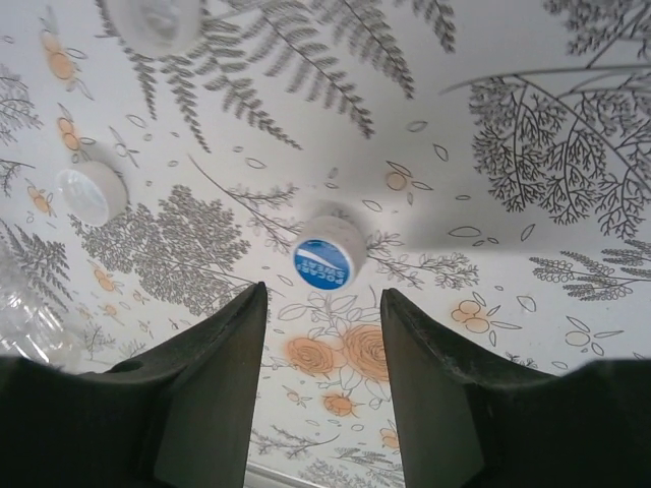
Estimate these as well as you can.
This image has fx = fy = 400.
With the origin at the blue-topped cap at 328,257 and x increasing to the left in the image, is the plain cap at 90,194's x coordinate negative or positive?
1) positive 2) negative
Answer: 1
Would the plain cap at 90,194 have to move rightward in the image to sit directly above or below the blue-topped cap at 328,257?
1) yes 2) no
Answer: 1
